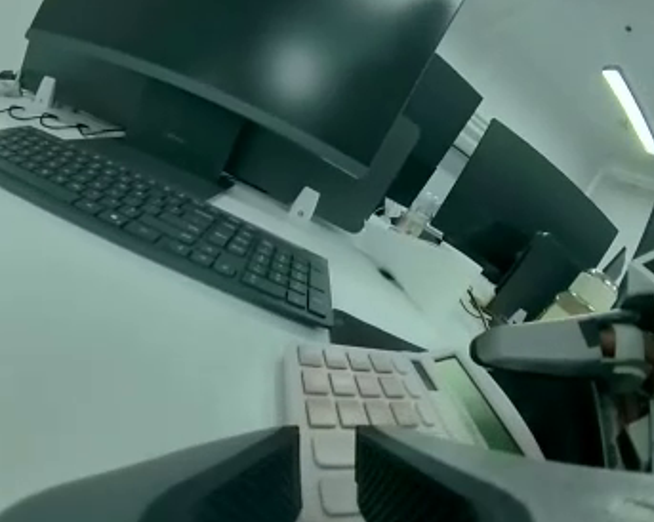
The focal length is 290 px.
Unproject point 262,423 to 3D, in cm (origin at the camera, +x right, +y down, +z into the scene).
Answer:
(-3.2, 8.1, 12.8)

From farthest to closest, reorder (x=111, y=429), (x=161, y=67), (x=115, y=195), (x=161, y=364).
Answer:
(x=161, y=67)
(x=115, y=195)
(x=161, y=364)
(x=111, y=429)

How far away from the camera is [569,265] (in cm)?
60.2

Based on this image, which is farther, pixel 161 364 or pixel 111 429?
pixel 161 364

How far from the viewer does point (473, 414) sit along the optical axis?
0.514ft

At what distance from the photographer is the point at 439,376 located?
7.35 inches

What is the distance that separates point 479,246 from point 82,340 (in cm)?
87.7

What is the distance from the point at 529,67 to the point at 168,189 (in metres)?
3.607

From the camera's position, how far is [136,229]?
0.190m

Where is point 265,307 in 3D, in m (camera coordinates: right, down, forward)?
(-0.046, 0.035, 0.211)

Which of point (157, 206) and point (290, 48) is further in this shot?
point (290, 48)

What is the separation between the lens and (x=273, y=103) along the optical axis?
31.1cm

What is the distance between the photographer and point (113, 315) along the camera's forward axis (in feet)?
0.440

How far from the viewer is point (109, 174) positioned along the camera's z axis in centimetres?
23.5

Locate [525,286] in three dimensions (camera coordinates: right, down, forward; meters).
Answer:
(0.487, 0.057, 0.626)

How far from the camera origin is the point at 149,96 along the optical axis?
350 millimetres

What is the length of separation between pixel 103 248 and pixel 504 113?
347.5 centimetres

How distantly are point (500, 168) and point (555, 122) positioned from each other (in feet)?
9.955

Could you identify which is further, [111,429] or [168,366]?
[168,366]

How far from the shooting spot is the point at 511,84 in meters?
2.438

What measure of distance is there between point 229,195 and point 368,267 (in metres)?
0.250

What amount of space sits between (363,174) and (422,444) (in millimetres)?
316

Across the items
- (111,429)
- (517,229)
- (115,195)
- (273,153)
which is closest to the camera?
(111,429)
